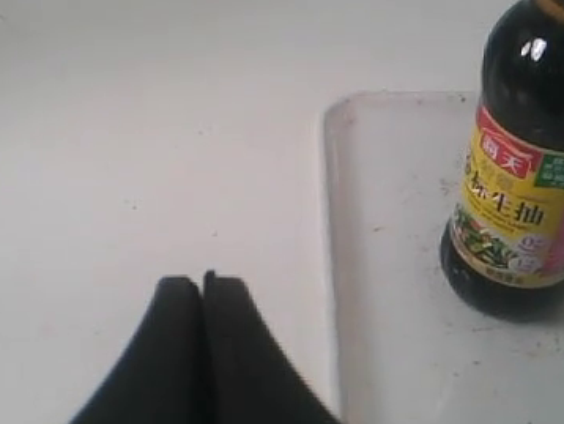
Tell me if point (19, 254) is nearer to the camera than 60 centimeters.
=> yes
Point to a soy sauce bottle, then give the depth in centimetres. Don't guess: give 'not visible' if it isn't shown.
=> (549, 145), 31.9 centimeters
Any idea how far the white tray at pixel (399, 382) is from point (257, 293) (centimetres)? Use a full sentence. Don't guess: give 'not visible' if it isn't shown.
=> The Euclidean distance from the white tray at pixel (399, 382) to point (257, 293) measures 8.5 centimeters.
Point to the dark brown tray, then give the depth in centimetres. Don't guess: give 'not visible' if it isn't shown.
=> not visible
